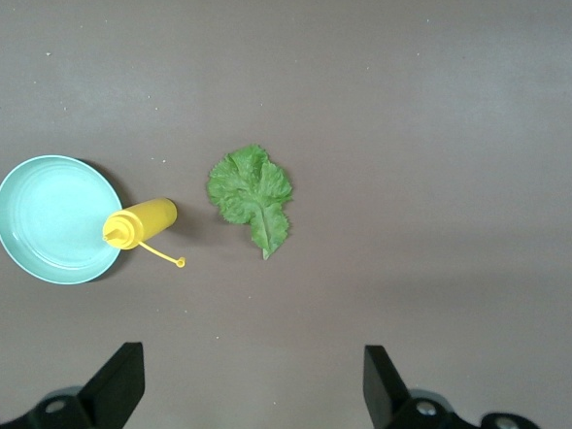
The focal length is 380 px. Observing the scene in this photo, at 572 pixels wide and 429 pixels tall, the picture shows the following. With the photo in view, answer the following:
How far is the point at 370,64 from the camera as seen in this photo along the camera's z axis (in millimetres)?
536

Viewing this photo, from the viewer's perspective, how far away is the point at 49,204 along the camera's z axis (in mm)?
573

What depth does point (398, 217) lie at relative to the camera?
0.572 m

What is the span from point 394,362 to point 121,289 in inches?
18.06

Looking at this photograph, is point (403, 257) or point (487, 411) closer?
point (403, 257)

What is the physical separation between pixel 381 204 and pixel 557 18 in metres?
0.349

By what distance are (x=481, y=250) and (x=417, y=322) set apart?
15.0 centimetres

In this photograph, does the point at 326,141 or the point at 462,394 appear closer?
the point at 326,141

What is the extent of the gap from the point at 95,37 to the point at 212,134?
0.215 metres

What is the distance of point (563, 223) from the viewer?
0.568 meters

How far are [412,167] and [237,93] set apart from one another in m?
0.279

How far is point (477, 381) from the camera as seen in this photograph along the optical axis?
0.615m

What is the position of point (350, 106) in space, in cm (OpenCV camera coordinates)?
(9.3, -15.7, 54.6)

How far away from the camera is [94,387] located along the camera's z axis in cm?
11.5

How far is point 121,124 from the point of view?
555mm

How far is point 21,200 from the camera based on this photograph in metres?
0.569

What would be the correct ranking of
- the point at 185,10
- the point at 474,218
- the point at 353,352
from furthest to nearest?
the point at 353,352
the point at 474,218
the point at 185,10

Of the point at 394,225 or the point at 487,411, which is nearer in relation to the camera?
the point at 394,225

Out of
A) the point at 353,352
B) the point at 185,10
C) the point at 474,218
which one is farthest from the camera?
the point at 353,352

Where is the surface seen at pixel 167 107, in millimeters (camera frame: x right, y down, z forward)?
(-174, -158, 550)

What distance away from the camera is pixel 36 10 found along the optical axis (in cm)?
53.0

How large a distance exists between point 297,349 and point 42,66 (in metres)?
0.582

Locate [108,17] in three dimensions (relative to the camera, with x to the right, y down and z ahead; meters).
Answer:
(-0.254, -0.281, 0.531)
